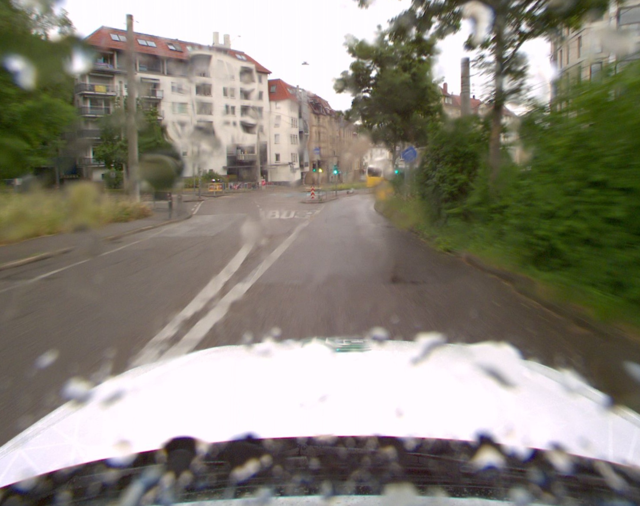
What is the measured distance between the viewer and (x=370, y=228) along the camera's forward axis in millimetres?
13977

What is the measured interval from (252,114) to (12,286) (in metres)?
63.4

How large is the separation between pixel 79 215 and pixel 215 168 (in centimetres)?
4977

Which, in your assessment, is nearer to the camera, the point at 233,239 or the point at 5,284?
the point at 5,284

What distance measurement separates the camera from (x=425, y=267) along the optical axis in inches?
300

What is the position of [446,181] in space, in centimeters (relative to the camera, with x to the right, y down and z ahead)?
(349, -196, 1138)

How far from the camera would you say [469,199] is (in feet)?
30.3

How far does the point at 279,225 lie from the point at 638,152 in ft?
40.3

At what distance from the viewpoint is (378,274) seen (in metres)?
7.10

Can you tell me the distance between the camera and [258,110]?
6692 centimetres

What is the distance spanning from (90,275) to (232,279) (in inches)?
112

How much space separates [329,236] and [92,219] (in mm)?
9163

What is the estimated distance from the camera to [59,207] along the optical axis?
1379 centimetres

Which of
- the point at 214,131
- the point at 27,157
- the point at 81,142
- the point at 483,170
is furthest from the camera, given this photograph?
the point at 214,131

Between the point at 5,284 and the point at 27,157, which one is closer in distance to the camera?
the point at 5,284

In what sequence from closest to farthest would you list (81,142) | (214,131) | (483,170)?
1. (483,170)
2. (81,142)
3. (214,131)

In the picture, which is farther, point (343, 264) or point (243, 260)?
point (243, 260)

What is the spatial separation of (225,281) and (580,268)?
16.3 feet

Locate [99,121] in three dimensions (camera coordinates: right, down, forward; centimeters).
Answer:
(-2272, -1335, 4211)

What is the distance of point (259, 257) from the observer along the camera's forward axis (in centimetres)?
912

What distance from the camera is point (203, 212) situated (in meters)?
23.1

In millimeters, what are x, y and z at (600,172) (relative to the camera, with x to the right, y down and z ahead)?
(3099, -878, 4493)

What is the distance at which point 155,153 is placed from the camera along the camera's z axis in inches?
1787
